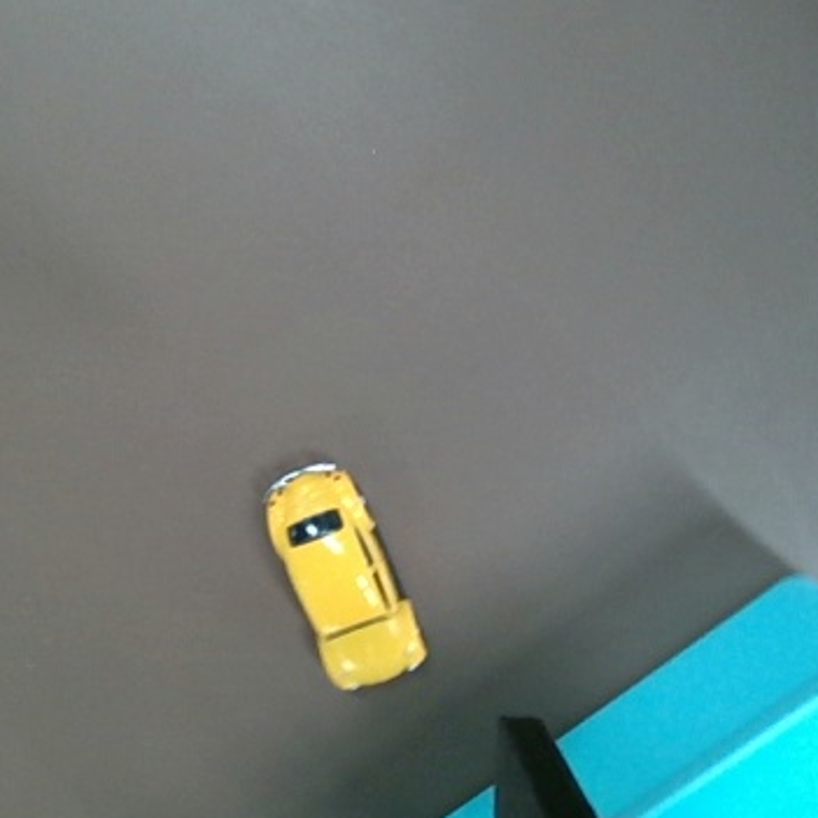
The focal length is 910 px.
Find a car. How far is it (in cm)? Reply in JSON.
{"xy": [341, 576], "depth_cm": 40.2}
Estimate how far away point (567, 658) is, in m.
0.433
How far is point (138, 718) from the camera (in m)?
0.454
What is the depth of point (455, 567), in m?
0.432
